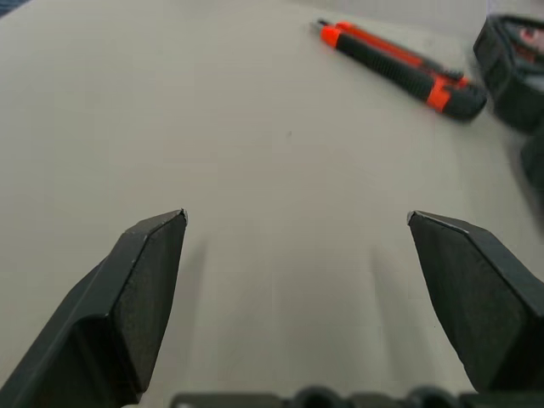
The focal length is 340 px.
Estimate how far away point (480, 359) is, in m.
0.07
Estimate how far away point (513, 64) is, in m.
0.23
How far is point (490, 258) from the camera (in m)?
0.07
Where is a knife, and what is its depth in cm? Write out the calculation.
Position in the image: (399, 73)
Edges: (319, 33), (482, 107)
Apparent size = √((482 − 319)² + (107 − 33)²) = 179 px
Actual size ≈ 13.8 cm
Distance = focal length × actual size ÷ apparent size = 340 × 13.8 ÷ 179 = 26.2 cm
